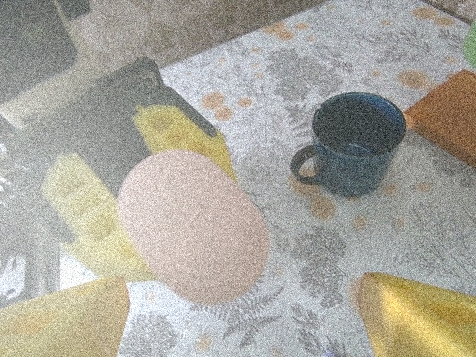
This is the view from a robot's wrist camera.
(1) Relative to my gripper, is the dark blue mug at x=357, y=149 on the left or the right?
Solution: right
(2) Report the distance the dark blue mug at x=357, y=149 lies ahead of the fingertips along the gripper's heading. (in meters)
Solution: about 0.270 metres
